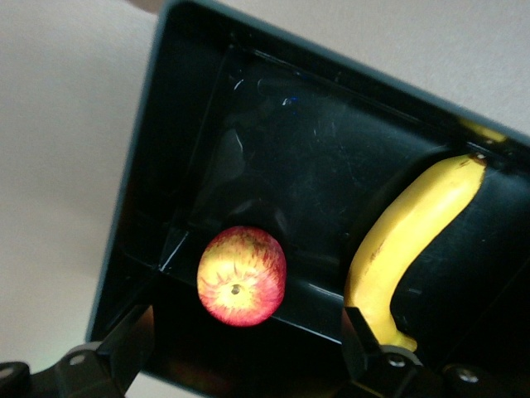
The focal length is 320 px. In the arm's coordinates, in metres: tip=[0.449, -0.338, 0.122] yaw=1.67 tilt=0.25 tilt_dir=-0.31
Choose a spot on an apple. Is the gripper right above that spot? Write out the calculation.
Apple: pixel (242, 273)
Going straight down, the gripper lands at: (264, 251)
Error right in the picture ≈ -0.015 m
Error up in the picture ≈ -0.010 m
Picture right, in the arm's axes = (cos(yaw), sin(yaw)) = (cos(1.67), sin(1.67)) = (-0.099, 0.995)
Picture up, in the arm's axes = (-sin(yaw), cos(yaw)) = (-0.995, -0.099)
Move = error right × picture right + error up × picture up = -0.015 × (-0.099, 0.995) + (-0.010) × (-0.995, -0.099) = (0.011, -0.014) m
Target = tip + move = (0.449, -0.338) + (0.011, -0.014) = (0.460, -0.352) m
Distance to move = √(0.011² + (-0.014)²) = 0.018 m
Lined up (within 0.02 m)? 0.018 < 0.02, so yes
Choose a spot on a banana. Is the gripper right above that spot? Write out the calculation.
Banana: pixel (431, 202)
Going straight down, the gripper lands at: (264, 251)
Error right in the picture ≈ 0.119 m
Error up in the picture ≈ 0.037 m
Picture right, in the arm's axes = (cos(yaw), sin(yaw)) = (cos(1.67), sin(1.67)) = (-0.099, 0.995)
Picture up, in the arm's axes = (-sin(yaw), cos(yaw)) = (-0.995, -0.099)
Move = error right × picture right + error up × picture up = 0.119 × (-0.099, 0.995) + 0.037 × (-0.995, -0.099) = (-0.049, 0.115) m
Target = tip + move = (0.449, -0.338) + (-0.049, 0.115) = (0.400, -0.223) m
Distance to move = √((-0.049)² + 0.115²) = 0.125 m
Lined up (within 0.02 m)? 0.125 ≥ 0.02, so no
